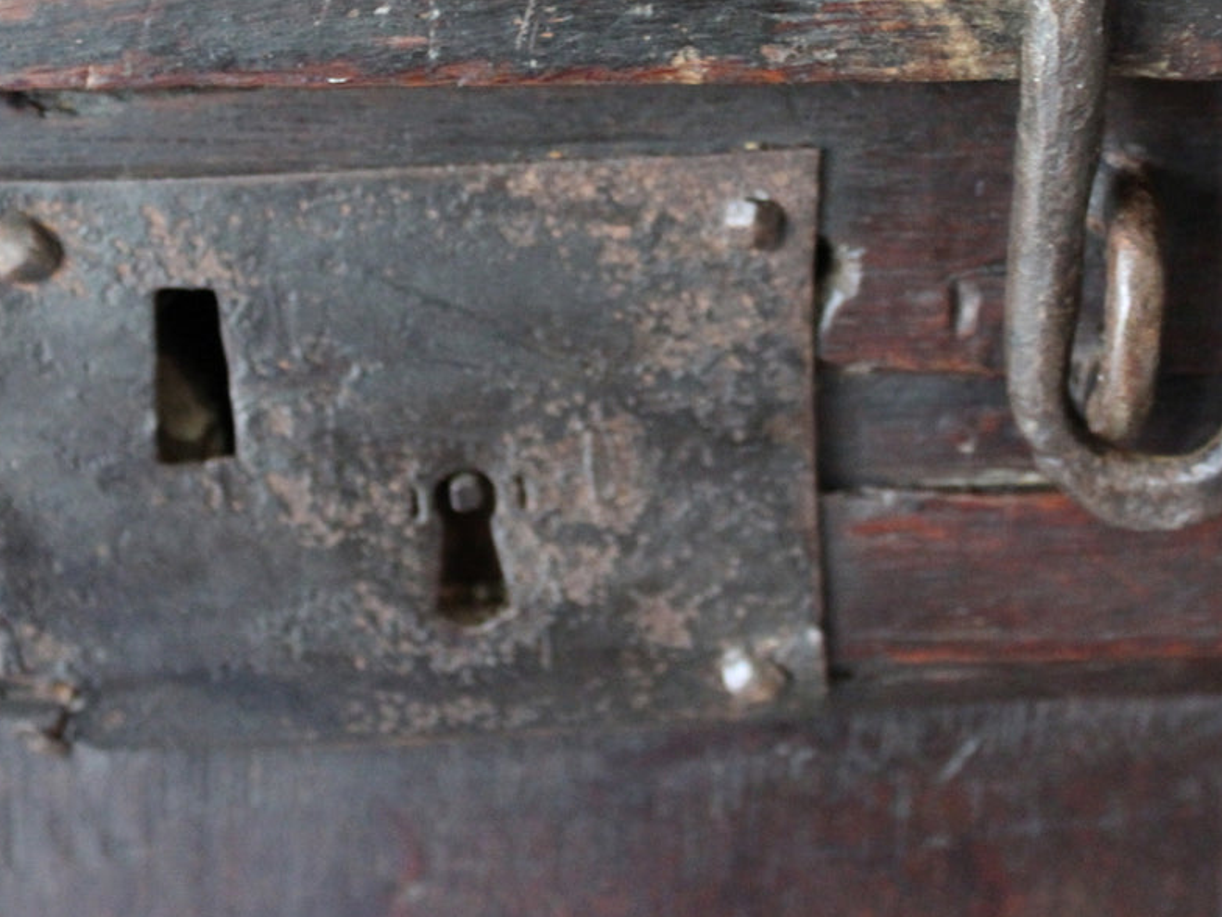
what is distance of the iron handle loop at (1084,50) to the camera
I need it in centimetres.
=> Relative to the camera, the iron handle loop at (1084,50) sits at a depth of 33.0 cm.
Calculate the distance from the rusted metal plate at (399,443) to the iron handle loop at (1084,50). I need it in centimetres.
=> A straight line from the rusted metal plate at (399,443) to the iron handle loop at (1084,50) would be 11.1 cm long.
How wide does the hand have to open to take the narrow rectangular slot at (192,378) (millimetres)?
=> The real width of the narrow rectangular slot at (192,378) is roughly 10 mm.
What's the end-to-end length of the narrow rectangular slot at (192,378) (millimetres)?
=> In the real world, the longest dimension of the narrow rectangular slot at (192,378) is about 24 mm.
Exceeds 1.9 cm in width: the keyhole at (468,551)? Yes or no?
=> no
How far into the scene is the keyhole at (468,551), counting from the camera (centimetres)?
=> From where the picture was taken, the keyhole at (468,551) is about 39.6 cm away.
